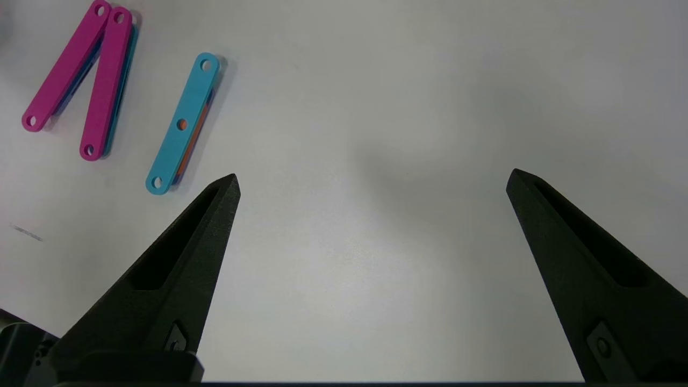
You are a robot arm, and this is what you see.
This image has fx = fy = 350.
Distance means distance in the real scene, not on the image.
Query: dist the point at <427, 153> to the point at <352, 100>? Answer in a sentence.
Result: As the crow flies, the point at <427, 153> to the point at <352, 100> is 68 millimetres.
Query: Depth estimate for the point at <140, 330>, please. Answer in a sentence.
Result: Relative to the camera, the point at <140, 330> sits at a depth of 66 millimetres.
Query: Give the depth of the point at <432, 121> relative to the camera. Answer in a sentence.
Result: Measured from the camera, the point at <432, 121> is 254 millimetres away.
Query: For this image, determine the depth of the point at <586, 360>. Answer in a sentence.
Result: The camera sees the point at <586, 360> at a depth of 82 millimetres.
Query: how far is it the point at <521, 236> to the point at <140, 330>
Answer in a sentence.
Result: In the real scene, the point at <521, 236> and the point at <140, 330> are separated by 237 millimetres, point to point.
